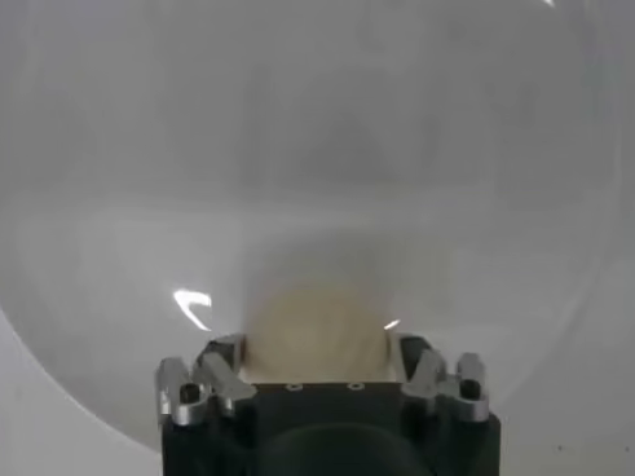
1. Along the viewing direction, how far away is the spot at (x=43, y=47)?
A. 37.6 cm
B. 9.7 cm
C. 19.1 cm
C
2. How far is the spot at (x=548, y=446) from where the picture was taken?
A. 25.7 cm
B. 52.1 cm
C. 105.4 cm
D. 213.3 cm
A
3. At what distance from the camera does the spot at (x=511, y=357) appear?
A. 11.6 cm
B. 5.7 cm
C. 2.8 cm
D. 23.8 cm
D
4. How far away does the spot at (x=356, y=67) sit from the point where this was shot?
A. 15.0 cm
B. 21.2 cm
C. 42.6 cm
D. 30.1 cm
B
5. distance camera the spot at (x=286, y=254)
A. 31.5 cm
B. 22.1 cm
B
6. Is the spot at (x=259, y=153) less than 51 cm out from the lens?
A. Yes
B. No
A
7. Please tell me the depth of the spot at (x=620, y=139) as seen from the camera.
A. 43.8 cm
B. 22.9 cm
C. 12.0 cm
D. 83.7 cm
B
